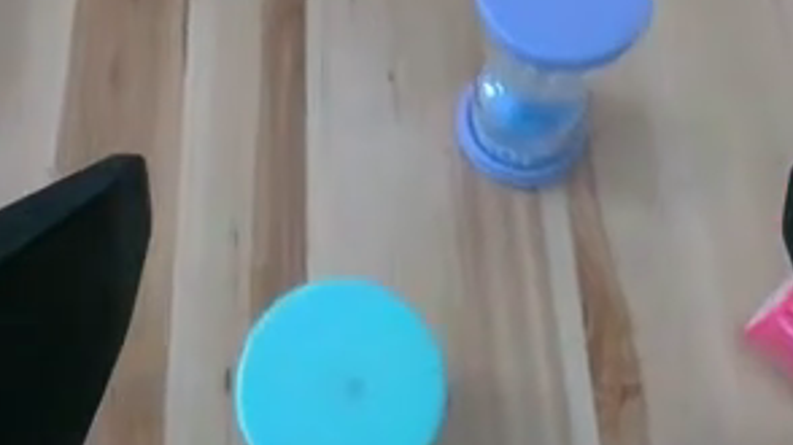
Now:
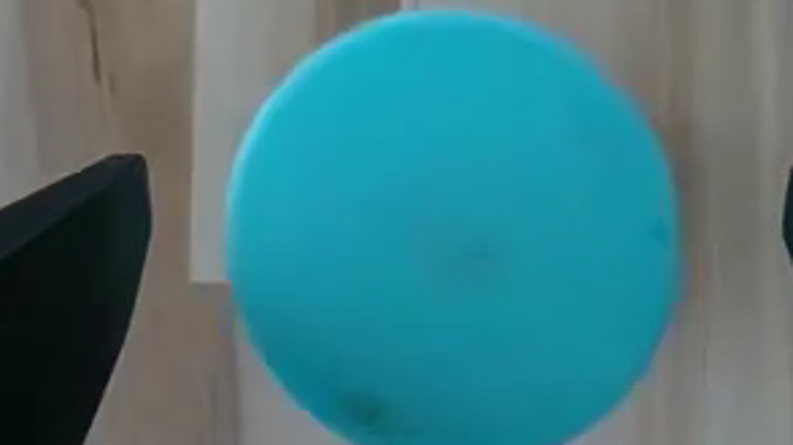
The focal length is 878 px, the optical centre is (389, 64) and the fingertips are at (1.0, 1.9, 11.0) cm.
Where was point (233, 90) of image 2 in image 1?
[194, 369]
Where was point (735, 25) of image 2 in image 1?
[516, 312]
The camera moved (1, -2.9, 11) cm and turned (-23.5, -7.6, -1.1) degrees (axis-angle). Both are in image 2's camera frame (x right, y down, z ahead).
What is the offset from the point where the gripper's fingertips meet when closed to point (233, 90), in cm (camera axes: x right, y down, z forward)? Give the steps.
Match in image 1: (194, 369)
Lens distortion: small
Without the rotation = (194, 369) rotated by (23.5, 7.6, 1.1) degrees = (320, -8)
Parallax in y = -8 - 90 = -98 px
Pixels from centre = -8 - 64 = -72 px
Depth = (focal length × move down - pixels from centre × move ahead) / parallax = (878 × (-2.9) - (-72) × 11) / (-98) = (-2546.2 - (-792)) / (-98) = -1754.2 / (-98) = 17.9 cm
Right of the camera = (x - centre x) × depth / focal length = (233 - 389) × 17.9 / 878 = -3.2 cm
Down from the camera = (y - centre y) × depth / focal length = (90 - 64) × 17.9 / 878 = 0.5 cm
Offset = (right, down, depth) - fingertips = (-3.2, 0.5, 17.9) - (1.0, 1.9, 11.0) = (-4.2, -1.4, 6.9) cm
Is that point where the fingertips would close? no
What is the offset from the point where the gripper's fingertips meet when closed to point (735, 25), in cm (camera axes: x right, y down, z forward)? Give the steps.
Match in image 1: (516, 312)
Lens distortion: small
Without the rotation = (516, 312) rotated by (23.5, 7.6, 1.1) degrees = (632, -50)
Parallax in x = 632 - 735 = -103 px
Pixels from centre = 632 - 389 = 243 px
Depth = (focal length × move right - pixels from centre × move ahead) / parallax = (878 × 1 - 243 × 11) / (-103) = (878 - 2673) / (-103) = -1795 / (-103) = 17.4 cm
Right of the camera = (x - centre x) × depth / focal length = (735 - 389) × 17.4 / 878 = 6.9 cm
Down from the camera = (y - centre y) × depth / focal length = (25 - 64) × 17.4 / 878 = -0.8 cm
Offset = (right, down, depth) - fingertips = (6.9, -0.8, 17.4) - (1.0, 1.9, 11.0) = (5.9, -2.7, 6.4) cm
Is that point where the fingertips would close? no
